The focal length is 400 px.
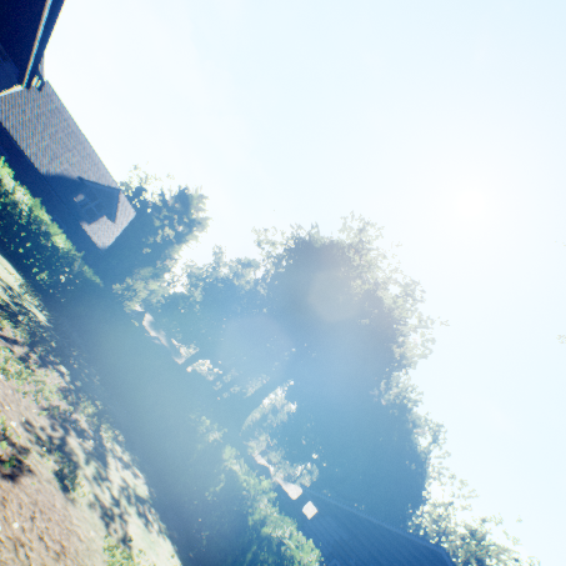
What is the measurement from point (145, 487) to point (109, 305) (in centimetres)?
1300

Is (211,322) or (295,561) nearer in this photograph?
(295,561)

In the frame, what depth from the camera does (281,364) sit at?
181 ft

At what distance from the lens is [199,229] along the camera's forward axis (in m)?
71.3

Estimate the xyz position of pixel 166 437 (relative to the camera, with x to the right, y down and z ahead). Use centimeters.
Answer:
(-410, 554, 1392)

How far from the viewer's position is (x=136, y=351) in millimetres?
20358

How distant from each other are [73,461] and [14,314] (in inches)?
243

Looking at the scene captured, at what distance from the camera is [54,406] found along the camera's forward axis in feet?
29.1

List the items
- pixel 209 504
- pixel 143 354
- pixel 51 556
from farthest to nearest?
pixel 143 354 → pixel 209 504 → pixel 51 556

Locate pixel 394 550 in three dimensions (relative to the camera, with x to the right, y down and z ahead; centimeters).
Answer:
(437, 1052, 1461)

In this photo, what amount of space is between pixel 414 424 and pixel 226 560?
42.0 metres

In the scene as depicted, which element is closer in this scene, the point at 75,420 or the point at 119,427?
the point at 75,420

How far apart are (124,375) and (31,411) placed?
1040 centimetres

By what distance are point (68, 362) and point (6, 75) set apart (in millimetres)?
20826

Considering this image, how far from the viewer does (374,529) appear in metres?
15.5

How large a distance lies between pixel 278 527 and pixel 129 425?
7327 millimetres

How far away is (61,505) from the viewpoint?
6.09 m

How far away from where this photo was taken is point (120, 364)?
21.0 m

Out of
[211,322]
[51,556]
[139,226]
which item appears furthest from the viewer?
[211,322]

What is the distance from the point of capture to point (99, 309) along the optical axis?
21.4m

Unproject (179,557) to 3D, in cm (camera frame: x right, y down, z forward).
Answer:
(-236, 629, 870)

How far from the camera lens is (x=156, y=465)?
1302 centimetres

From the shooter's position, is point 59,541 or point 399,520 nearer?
point 59,541
